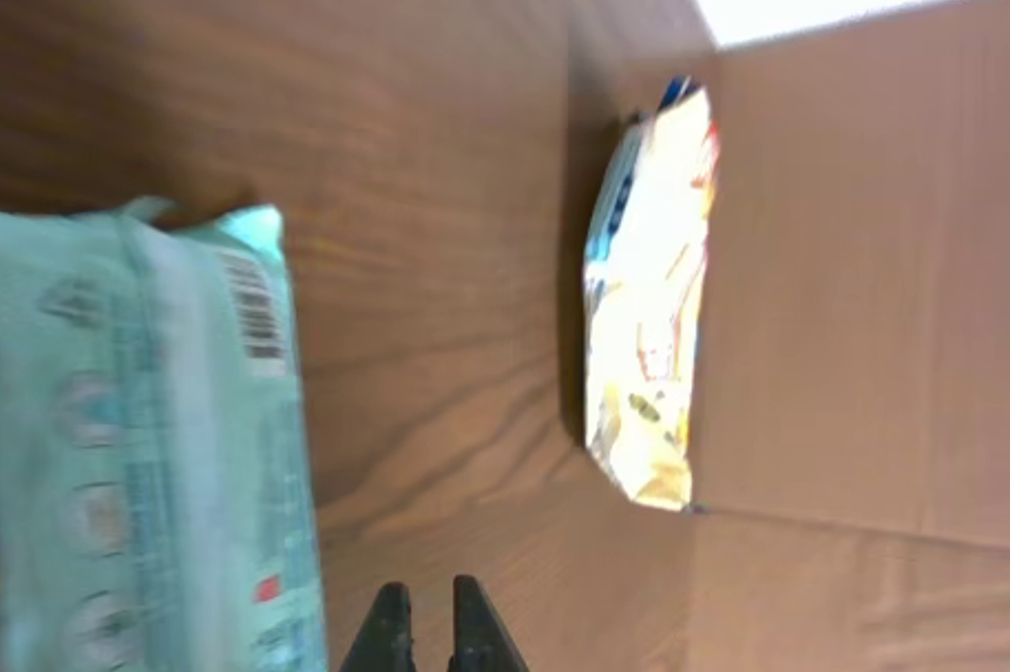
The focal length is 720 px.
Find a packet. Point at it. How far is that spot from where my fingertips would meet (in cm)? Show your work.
Where the fingertips would meet: pixel (418, 644), depth ≈ 9.5 cm
Packet: pixel (644, 255), depth ≈ 34.5 cm
Forward = object depth - fingertip depth = 34.5 - 9.5 = 25.0 cm
Right of the fingertips ≈ 10.8 cm
Down from the fingertips ≈ -9.5 cm
Total distance = √(forward² + right² + down²) = √(25.0² + 10.8² + (-9.5)²) = 28.8 cm
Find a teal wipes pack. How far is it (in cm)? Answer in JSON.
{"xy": [133, 394], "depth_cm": 12.6}
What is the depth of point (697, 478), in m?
0.60
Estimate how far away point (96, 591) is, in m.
0.12
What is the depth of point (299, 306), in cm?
20.0
